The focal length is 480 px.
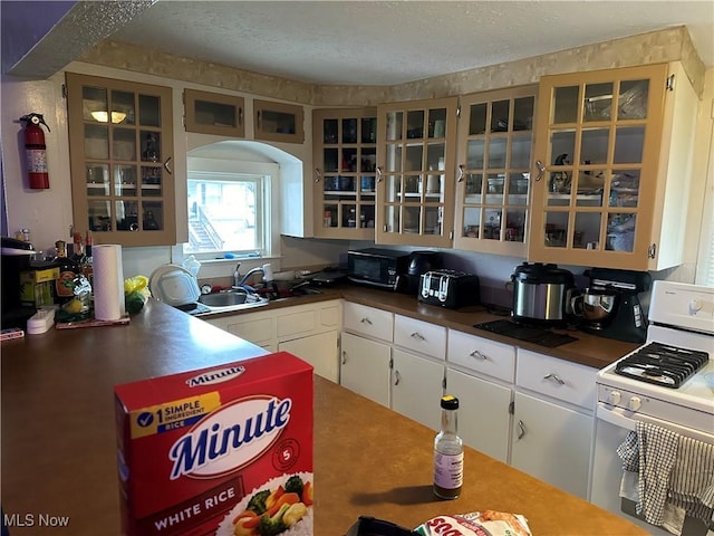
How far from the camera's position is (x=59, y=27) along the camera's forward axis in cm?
144

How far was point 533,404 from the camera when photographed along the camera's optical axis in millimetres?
2230

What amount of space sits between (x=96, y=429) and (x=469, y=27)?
205 centimetres

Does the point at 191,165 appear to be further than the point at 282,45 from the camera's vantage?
Yes

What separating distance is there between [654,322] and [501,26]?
57.1 inches

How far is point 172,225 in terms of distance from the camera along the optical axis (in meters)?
2.75

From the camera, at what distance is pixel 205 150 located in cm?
320

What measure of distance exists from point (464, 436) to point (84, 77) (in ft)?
8.67

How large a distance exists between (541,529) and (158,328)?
155 cm

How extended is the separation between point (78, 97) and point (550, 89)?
7.50 feet

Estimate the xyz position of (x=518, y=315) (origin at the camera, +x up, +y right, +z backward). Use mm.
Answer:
(-244, 830, -2486)

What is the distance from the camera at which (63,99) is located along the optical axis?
7.72 ft

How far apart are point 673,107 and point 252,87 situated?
225 cm

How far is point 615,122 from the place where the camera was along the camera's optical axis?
83.8 inches

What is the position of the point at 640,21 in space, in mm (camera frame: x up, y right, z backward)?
(1003, 1157, -1969)

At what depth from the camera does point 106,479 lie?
918 millimetres

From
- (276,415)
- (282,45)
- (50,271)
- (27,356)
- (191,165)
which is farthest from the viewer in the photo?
(191,165)

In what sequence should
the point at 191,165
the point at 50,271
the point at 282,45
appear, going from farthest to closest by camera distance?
the point at 191,165, the point at 282,45, the point at 50,271

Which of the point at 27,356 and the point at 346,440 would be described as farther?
the point at 27,356

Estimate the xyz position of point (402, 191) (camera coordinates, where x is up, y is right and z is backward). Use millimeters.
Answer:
(485, 287, -3062)

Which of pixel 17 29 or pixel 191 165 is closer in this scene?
pixel 17 29

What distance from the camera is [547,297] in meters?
2.40

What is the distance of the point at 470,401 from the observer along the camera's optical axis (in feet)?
8.20
